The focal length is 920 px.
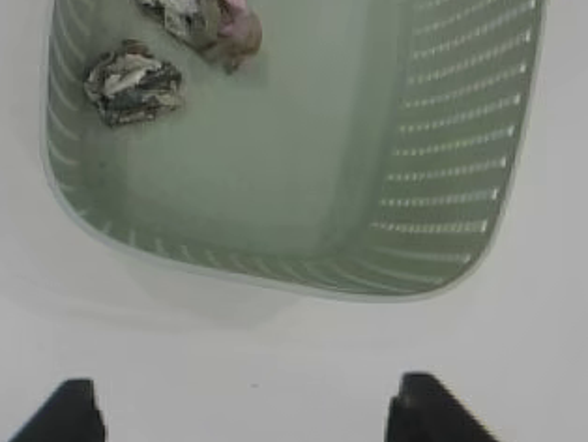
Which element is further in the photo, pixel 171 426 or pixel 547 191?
pixel 547 191

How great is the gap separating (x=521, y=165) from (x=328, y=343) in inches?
4.59

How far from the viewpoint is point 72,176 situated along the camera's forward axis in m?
0.313

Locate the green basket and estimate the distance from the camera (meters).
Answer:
[491, 42], 0.338 meters

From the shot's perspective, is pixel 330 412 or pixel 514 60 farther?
pixel 330 412

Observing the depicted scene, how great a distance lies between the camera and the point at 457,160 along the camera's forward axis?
0.338 m

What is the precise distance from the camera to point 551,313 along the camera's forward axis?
40.3 centimetres

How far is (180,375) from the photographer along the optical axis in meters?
0.358

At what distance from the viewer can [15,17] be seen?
0.354 metres

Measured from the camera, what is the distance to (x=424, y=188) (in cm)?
35.4

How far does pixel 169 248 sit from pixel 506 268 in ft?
0.512

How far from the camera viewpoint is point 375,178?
383mm

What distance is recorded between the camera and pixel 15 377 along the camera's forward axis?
34.1 cm

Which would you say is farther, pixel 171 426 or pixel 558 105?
pixel 558 105

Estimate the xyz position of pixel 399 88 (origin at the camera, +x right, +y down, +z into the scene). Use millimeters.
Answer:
(44, -56, 388)

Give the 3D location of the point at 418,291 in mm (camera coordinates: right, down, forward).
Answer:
(39, 22, 292)

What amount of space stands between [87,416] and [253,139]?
275 millimetres

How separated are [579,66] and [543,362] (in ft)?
0.434
